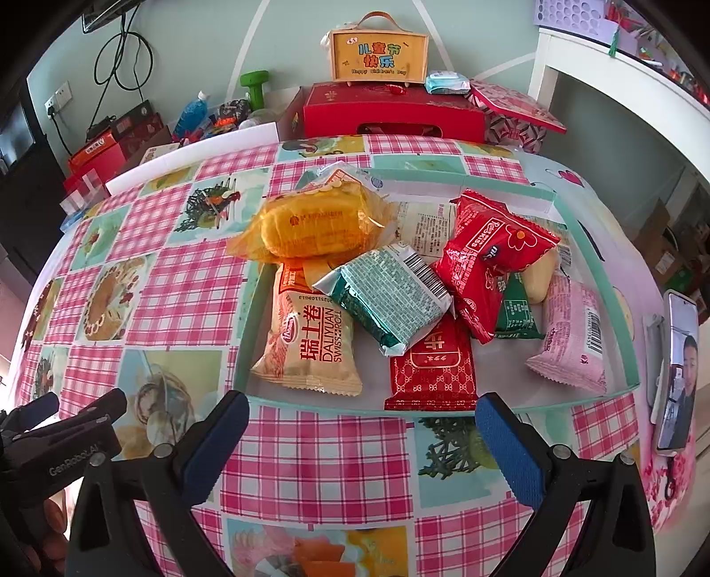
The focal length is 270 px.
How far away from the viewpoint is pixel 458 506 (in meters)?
0.129

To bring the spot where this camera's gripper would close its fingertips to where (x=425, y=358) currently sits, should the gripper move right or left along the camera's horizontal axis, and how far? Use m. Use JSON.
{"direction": "right", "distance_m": 0.040}

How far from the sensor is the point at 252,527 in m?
0.124

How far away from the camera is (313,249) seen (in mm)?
171

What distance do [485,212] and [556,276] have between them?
98 mm

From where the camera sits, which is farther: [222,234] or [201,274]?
[222,234]

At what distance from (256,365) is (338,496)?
9.5cm

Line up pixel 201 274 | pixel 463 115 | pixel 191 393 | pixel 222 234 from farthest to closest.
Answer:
pixel 463 115
pixel 222 234
pixel 201 274
pixel 191 393

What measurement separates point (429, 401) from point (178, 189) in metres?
0.415

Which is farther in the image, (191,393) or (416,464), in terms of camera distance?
(191,393)

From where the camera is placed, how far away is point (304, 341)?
15.2 centimetres

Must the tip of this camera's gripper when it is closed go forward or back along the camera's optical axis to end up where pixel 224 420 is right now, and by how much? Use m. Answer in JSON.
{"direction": "back", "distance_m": 0.047}

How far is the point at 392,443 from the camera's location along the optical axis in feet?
0.509

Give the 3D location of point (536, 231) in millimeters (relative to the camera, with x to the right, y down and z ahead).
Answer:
(104, -48, 131)

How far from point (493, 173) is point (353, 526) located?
402 millimetres

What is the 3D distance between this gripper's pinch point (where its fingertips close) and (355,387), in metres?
0.026

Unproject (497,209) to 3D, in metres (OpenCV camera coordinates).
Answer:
(0.089, -0.067, 0.152)

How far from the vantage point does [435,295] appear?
160 millimetres

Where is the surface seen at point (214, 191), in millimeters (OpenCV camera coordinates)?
(-190, -159, 297)

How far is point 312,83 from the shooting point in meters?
0.494

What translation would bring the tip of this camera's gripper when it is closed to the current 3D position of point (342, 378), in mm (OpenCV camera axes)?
(-11, 1, 24)

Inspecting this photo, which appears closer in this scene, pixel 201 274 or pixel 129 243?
pixel 201 274

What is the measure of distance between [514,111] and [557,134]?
17.52 inches

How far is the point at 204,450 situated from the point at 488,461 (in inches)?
6.28

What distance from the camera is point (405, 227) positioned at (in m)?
0.217

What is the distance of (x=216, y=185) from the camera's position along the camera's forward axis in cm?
30.1

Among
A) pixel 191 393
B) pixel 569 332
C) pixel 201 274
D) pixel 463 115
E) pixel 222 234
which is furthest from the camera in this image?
pixel 463 115
